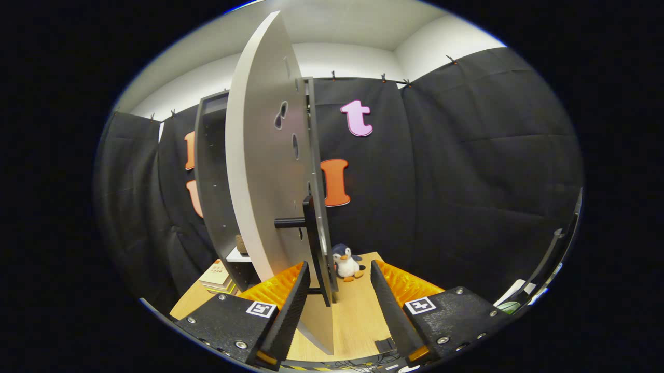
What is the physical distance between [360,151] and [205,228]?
1082 millimetres

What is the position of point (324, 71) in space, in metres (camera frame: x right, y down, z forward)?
(-0.077, -0.919, 0.834)

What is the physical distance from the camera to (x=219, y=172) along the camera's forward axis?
0.500 meters

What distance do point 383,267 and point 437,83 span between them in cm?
101.6

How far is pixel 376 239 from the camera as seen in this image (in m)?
1.017

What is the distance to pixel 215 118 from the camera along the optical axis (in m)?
0.408

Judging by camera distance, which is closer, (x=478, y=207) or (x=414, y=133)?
(x=478, y=207)

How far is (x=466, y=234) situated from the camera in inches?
25.60

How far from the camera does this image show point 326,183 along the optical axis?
955mm

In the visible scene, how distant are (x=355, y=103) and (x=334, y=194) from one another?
632mm

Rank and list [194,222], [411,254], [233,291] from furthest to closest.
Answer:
[411,254]
[194,222]
[233,291]

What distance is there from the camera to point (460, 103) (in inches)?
20.81

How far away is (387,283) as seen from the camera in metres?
0.099

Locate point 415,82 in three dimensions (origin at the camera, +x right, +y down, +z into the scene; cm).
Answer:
(48.0, -77.7, 73.2)

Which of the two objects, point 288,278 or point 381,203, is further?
point 381,203

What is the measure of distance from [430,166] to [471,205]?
34.6cm

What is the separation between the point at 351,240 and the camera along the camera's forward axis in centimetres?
101.8

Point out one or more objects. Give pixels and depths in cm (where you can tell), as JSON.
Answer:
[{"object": "desk", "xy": [358, 316], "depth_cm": 45.2}, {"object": "toy penguin", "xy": [346, 262], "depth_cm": 74.3}, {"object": "swung-open shoe cabinet door", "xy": [259, 170]}]
